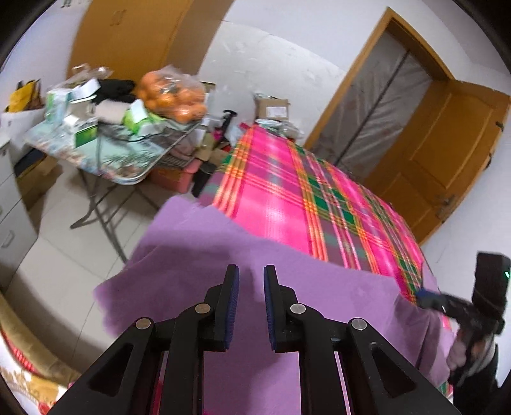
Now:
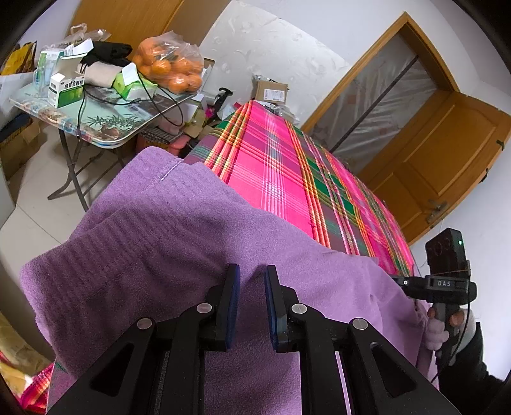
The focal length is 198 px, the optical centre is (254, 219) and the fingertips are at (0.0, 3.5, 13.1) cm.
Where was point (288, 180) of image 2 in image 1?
[288, 203]
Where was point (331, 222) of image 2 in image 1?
[329, 234]
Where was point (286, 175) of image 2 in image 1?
[287, 198]
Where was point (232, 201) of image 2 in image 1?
[238, 232]
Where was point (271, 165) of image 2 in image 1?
[272, 191]
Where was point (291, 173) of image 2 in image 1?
[291, 196]
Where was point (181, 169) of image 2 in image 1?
[196, 212]
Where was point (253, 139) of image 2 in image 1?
[255, 169]
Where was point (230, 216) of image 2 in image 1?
[235, 244]
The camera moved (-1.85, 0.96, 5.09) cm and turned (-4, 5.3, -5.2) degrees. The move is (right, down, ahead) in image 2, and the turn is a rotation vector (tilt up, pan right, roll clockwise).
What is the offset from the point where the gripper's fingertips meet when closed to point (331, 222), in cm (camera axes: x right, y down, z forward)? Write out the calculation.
Match in image 1: (329, 234)
Lens distortion: small
With the camera's turn undone = (329, 234) rotated by (4, -5.3, 5.2) degrees = (308, 226)
Parallax in x = 308 - 331 = -23 px
Pixels from centre = 308 - 254 = 54 px
Depth = (focal length * move right - pixels from centre * move ahead) / parallax = (198 * (-1.85) - 54 * 5.09) / (-23) = (-366.3 - 274.86) / (-23) = -641.16 / (-23) = 27.9 cm
Right of the camera ≈ 11.5 cm
Down from the camera ≈ 0.3 cm
Offset = (right, down, depth) - fingertips = (11.5, 0.3, 27.9) - (0.0, 3.5, 13.1) = (11.5, -3.2, 14.8) cm
If I closed now, would that point be between the fingertips? no
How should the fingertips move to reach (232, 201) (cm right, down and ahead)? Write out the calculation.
Match in image 1: (238, 232)
Lens distortion: small
With the camera's turn undone = (238, 232) rotated by (4, -5.3, 5.2) degrees = (219, 216)
Parallax in y = 216 - 201 = 15 px
Pixels from centre = 216 - 219 = -3 px
Depth = (focal length * move down - pixels from centre * move ahead) / parallax = (198 * 0.96 - (-3) * 5.09) / 15 = (190.08 - (-15.27)) / 15 = 205.35 / 15 = 13.7 cm
Right of the camera = (x - centre x) * depth / focal length = (232 - 254) * 13.7 / 198 = -1.5 cm
Down from the camera = (y - centre y) * depth / focal length = (201 - 219) * 13.7 / 198 = -1.2 cm
Offset = (right, down, depth) - fingertips = (-1.5, -1.2, 13.7) - (0.0, 3.5, 13.1) = (-1.5, -4.7, 0.6) cm
If I closed now, would that point be between the fingertips? no
